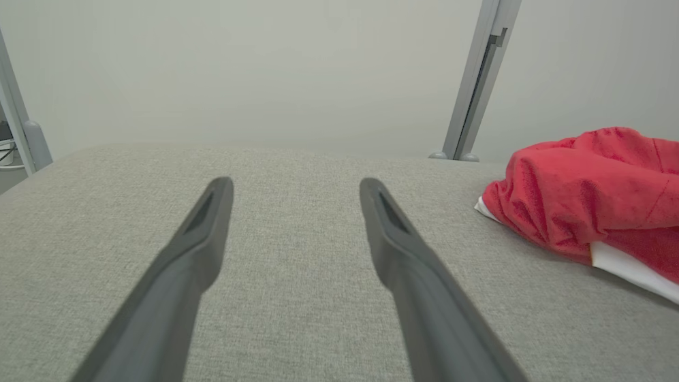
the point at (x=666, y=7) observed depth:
0.599 meters
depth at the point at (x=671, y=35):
0.625 meters
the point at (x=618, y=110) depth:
0.708 meters
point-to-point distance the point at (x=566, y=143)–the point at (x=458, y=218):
0.140 meters
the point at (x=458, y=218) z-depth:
0.324 meters
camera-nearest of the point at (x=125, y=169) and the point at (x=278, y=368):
the point at (x=278, y=368)
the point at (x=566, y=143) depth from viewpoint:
0.347 meters
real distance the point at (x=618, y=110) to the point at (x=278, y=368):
0.839 meters
